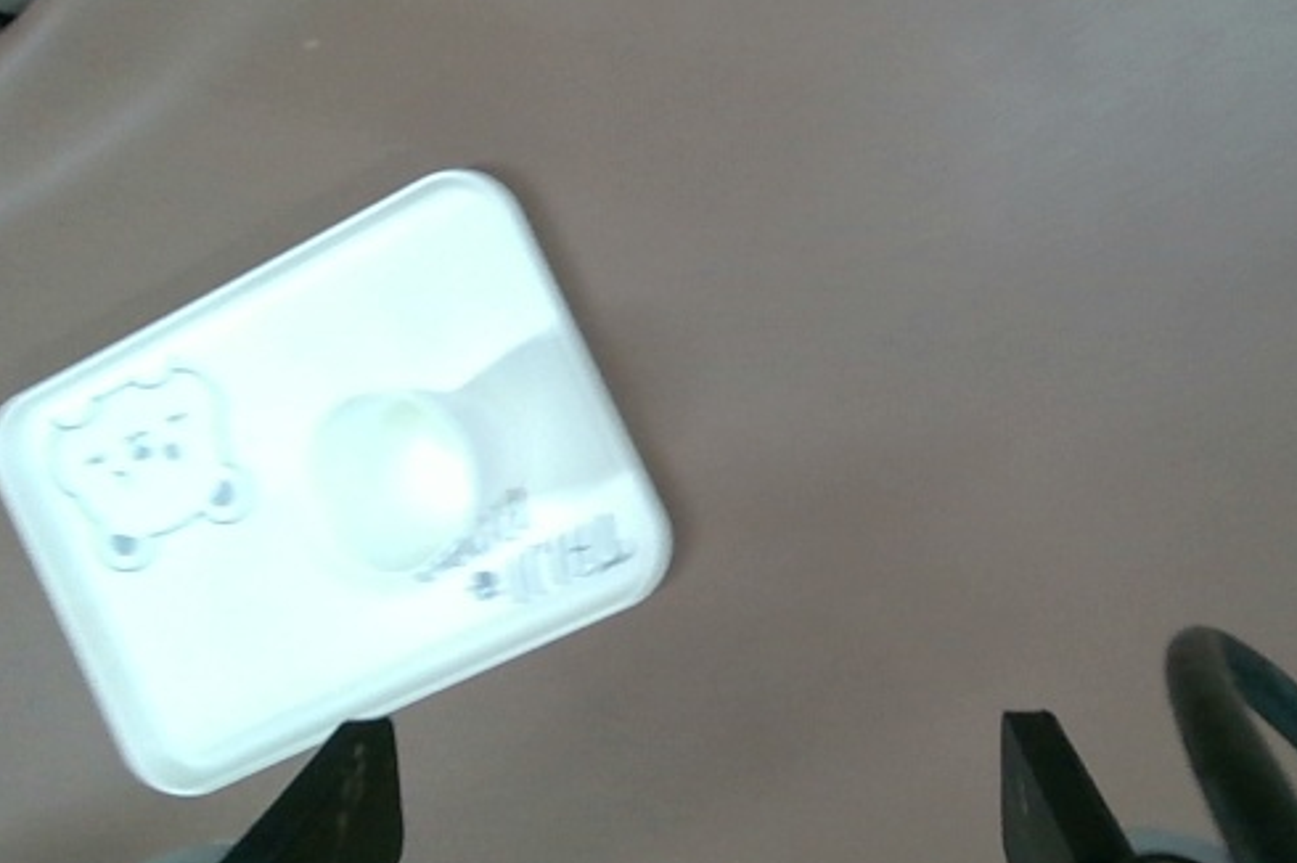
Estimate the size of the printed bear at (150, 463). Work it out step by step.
True size ≈ 7.8 cm
Edge pixels: (113, 389), (182, 527)
Size in the image = √((182 − 113)² + (527 − 389)²) = 154 px
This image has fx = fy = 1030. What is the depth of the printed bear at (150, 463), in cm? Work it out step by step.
Distance from the camera = focal length × true size ÷ size in the image = 1030 × 7.8 ÷ 154 = 52.2 cm
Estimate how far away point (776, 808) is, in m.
0.48
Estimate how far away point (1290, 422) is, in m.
0.44
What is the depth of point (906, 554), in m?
0.47
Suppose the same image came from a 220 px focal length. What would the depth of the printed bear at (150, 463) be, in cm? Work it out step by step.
Distance from the camera = focal length × true size ÷ size in the image = 220 × 7.8 ÷ 154 = 11.1 cm
